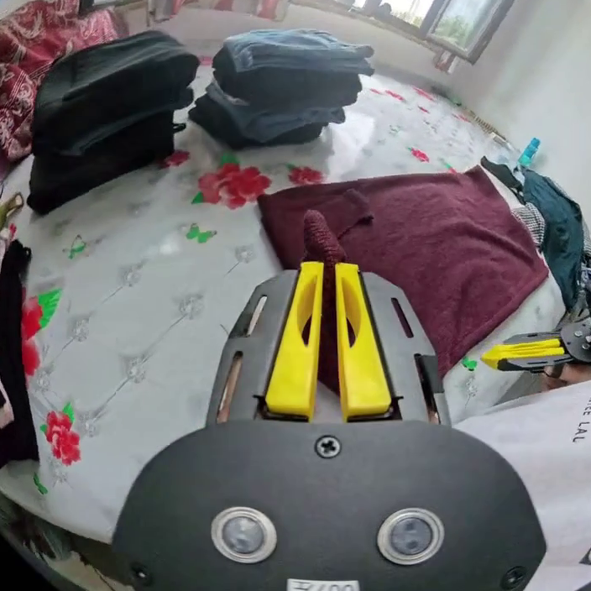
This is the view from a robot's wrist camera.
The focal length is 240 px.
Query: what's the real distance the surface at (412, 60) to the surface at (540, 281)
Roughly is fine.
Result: Around 174cm
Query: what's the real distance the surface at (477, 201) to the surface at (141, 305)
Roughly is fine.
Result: Around 83cm
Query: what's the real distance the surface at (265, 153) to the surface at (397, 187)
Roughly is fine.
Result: Around 31cm
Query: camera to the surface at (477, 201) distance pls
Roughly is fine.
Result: Around 52cm
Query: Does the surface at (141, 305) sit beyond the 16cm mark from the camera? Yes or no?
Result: Yes
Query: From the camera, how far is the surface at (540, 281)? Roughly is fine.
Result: Around 43cm
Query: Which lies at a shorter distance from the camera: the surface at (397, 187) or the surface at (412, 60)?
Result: The surface at (397, 187)
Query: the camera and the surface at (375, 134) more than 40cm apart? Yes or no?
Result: Yes
